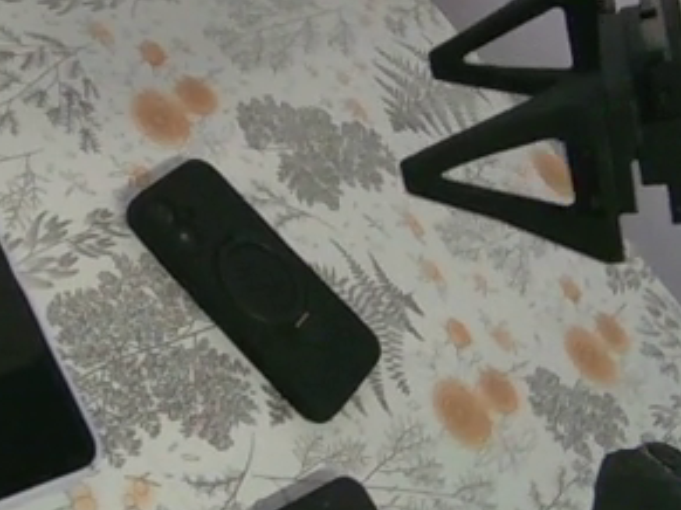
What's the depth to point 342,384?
Around 55.3 centimetres.

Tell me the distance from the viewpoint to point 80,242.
Around 50.2 centimetres.

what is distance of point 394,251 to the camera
Around 65.8 centimetres.

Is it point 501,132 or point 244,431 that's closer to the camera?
Point 501,132.

